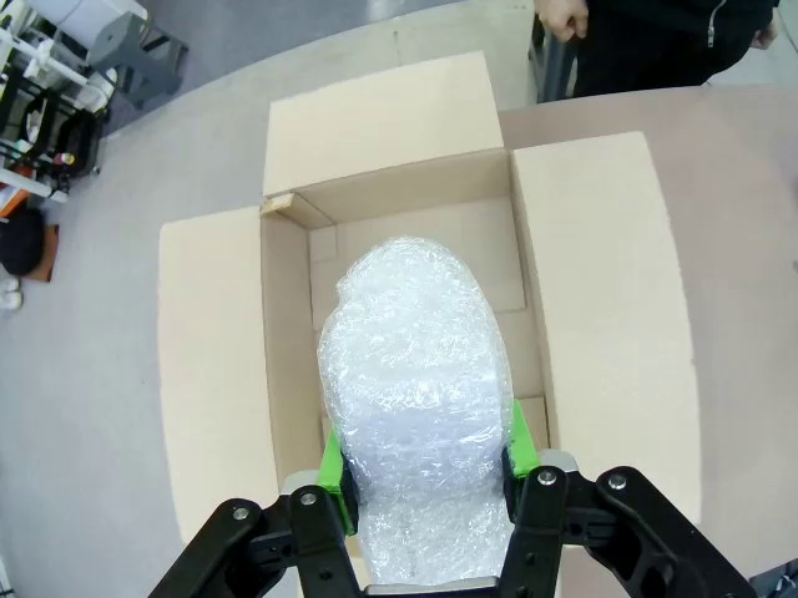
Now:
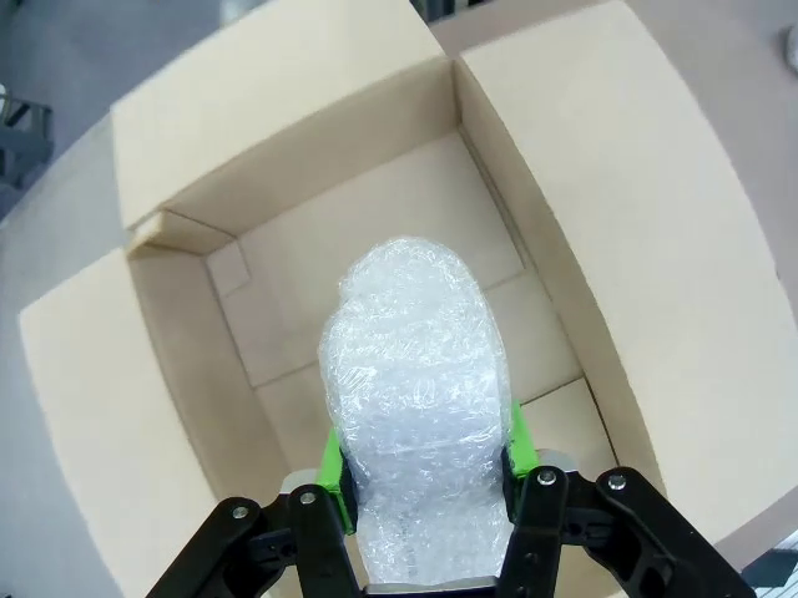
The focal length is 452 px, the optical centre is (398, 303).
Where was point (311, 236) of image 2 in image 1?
[387, 239]
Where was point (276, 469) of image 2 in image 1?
[310, 391]
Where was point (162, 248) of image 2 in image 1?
[285, 216]
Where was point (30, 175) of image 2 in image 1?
[153, 100]
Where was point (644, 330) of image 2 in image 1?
[575, 364]
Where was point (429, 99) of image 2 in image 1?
[491, 172]
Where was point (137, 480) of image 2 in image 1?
[215, 363]
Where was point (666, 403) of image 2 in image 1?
[577, 417]
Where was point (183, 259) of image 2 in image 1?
[294, 228]
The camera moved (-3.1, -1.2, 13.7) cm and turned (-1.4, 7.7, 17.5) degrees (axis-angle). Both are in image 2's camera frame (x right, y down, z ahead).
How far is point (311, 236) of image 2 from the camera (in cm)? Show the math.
Same point in image 1: (387, 239)
Lens distortion: small
Corrected for the turn = (387, 239) rotated by (1.4, -7.7, -17.5) degrees = (306, 243)
Disparity in y = 243 - 236 = 7 px, too small to triangulate
Estimated depth: about 35.4 cm
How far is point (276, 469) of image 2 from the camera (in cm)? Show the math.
Same point in image 1: (310, 391)
Lens distortion: too large to triangulate
Estimated depth: about 33.5 cm
